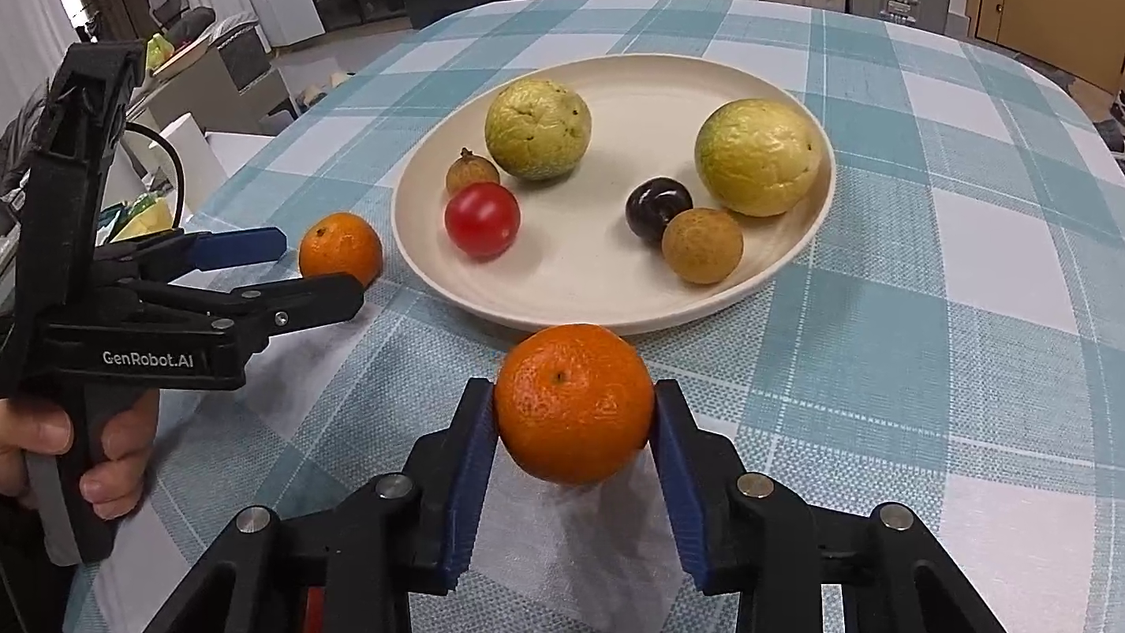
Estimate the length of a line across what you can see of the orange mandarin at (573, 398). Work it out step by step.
True size ≈ 3.9 cm
Endpoints: (573, 324), (573, 486)
Size in pixels = 486 - 324 = 162 px
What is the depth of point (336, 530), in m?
0.061
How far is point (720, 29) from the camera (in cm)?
37.3
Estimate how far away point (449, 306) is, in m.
0.209
